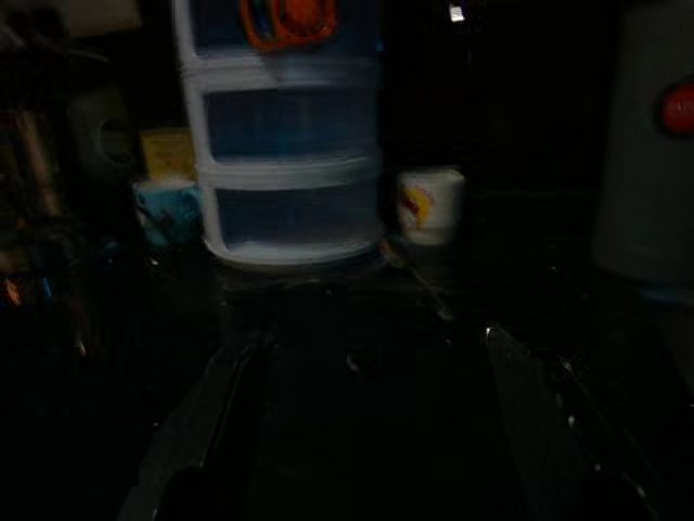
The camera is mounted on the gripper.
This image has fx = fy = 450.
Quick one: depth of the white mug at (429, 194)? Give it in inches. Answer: 22.0
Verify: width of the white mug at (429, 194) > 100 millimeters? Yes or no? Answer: No.
